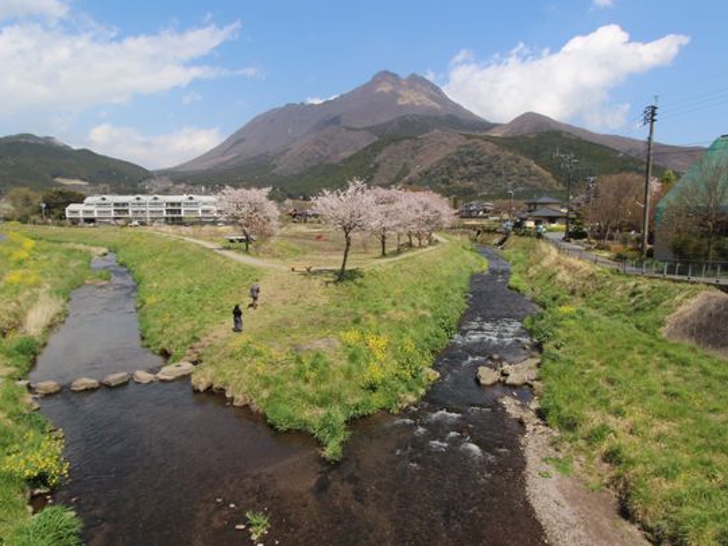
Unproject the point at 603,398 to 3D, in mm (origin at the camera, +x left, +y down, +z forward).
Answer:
(-10691, 5619, 19769)

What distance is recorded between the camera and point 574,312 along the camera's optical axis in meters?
31.8

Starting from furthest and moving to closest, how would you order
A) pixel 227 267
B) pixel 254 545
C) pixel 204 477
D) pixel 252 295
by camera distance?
1. pixel 227 267
2. pixel 252 295
3. pixel 204 477
4. pixel 254 545

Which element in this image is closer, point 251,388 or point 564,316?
point 251,388

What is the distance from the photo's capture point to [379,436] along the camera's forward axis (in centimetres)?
1818

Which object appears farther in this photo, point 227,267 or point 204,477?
point 227,267

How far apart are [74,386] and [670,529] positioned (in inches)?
984

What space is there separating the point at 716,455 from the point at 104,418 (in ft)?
78.2

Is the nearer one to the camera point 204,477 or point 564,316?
point 204,477

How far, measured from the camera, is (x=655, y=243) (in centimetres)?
4307

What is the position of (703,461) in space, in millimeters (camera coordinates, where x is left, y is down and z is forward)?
(-11319, 6315, 14925)

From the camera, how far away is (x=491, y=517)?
13825mm

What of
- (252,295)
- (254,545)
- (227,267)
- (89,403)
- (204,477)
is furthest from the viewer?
(227,267)

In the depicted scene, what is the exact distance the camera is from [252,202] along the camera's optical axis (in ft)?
179

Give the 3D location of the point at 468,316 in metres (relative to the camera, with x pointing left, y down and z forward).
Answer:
(-8.77, 3.65, 36.71)

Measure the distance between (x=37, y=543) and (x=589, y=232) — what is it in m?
79.2

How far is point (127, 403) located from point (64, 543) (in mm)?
9316

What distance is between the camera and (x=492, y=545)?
12763 mm

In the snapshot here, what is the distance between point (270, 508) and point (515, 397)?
13.6m

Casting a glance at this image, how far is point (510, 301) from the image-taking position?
137ft

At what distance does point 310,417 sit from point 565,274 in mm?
33260

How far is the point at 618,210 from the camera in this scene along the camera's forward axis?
63465 mm

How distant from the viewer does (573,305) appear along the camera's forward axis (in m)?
34.9
